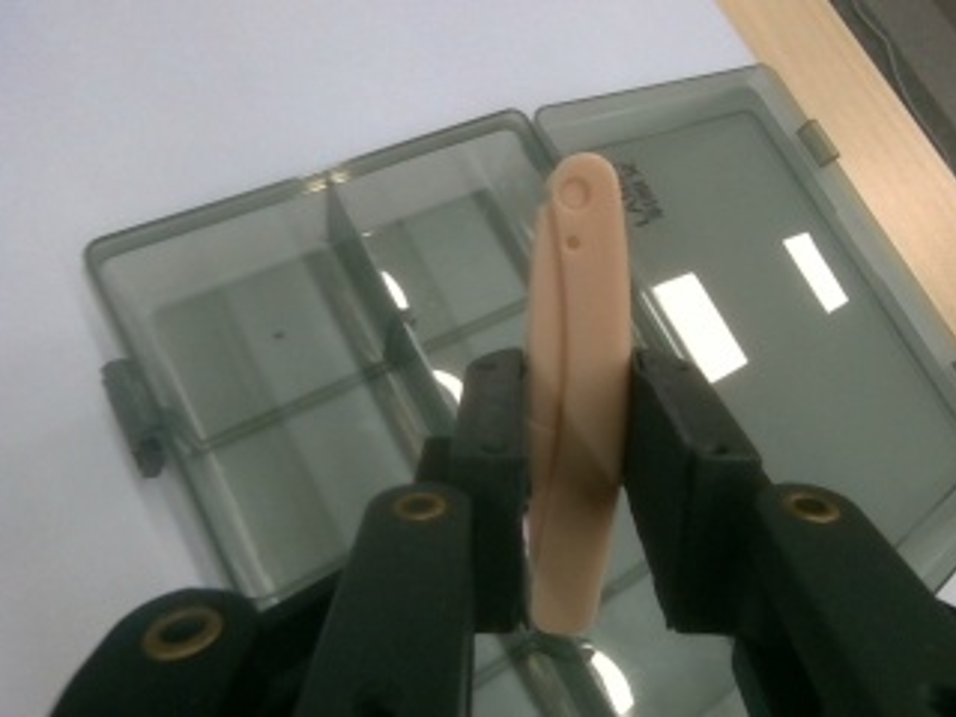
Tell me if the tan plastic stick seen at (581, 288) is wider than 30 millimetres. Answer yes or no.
No.
